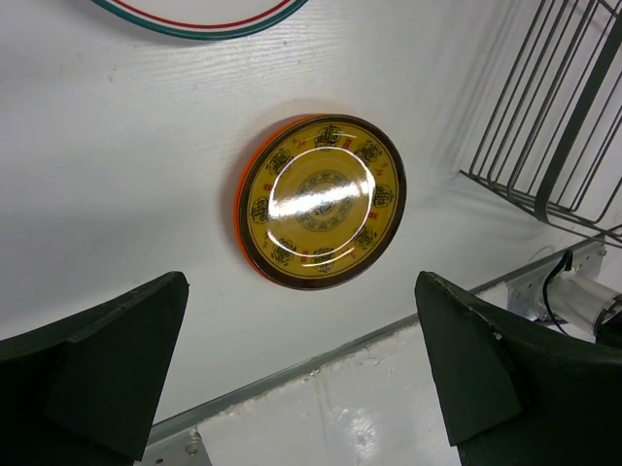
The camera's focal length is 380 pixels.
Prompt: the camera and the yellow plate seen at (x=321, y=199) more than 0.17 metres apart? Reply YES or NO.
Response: YES

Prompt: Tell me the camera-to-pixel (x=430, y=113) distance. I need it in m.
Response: 0.343 metres

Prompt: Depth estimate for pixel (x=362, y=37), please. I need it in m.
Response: 0.288 metres

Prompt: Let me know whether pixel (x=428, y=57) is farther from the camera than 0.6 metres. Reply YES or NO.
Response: NO

